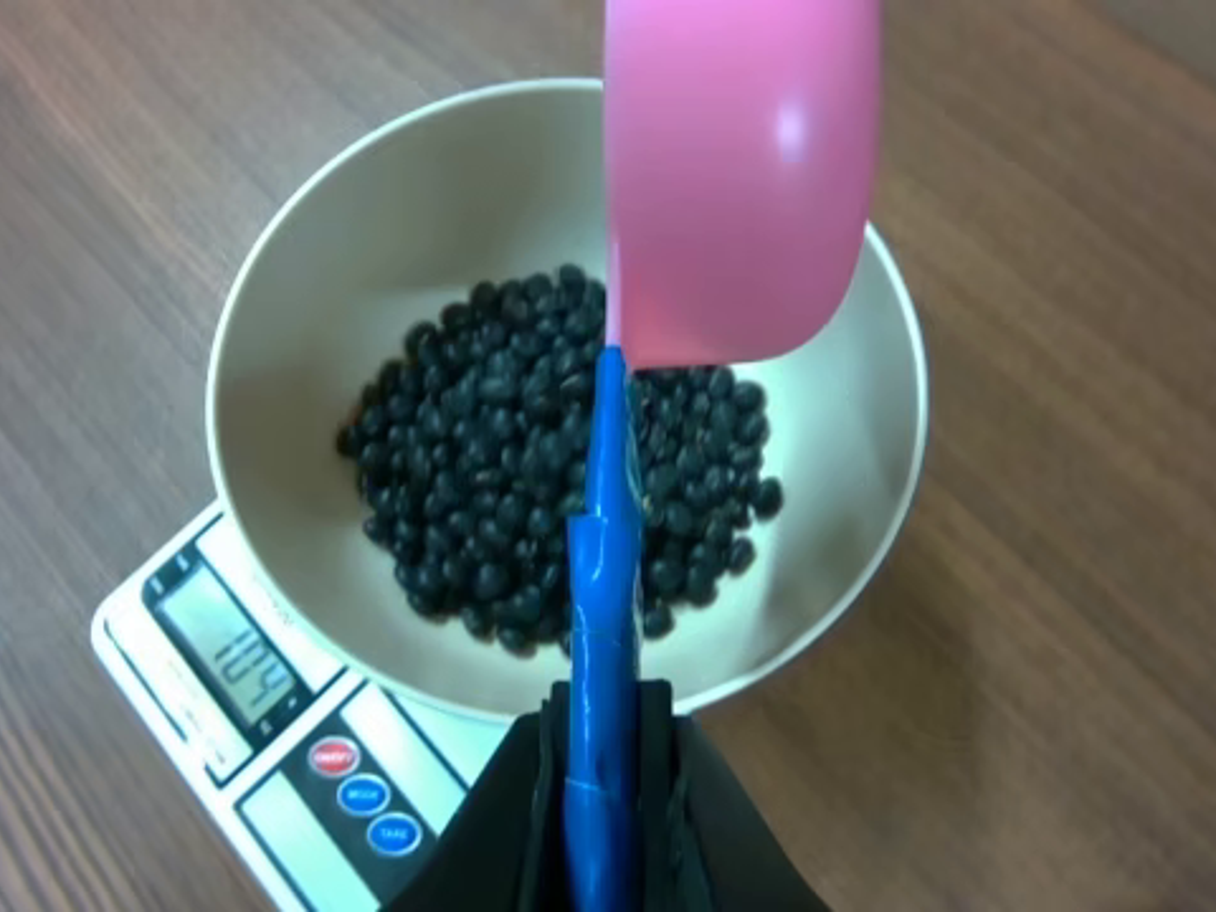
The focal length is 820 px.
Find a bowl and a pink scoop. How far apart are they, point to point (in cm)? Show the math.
Bowl: pixel (454, 203), depth ≈ 24.2 cm
Pink scoop: pixel (741, 77), depth ≈ 10.5 cm
Offset across the image ≈ 6.8 cm
Depth offset = 24.2 - 10.5 = 13.7 cm
Distance = sqrt(offset across the image^2 + depth offset^2) = sqrt(6.8^2 + 13.7^2) = 15.3 cm
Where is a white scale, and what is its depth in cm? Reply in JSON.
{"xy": [325, 763], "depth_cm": 24.0}
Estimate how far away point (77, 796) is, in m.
0.255
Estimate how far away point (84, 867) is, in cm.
24.8
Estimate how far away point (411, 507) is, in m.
0.232
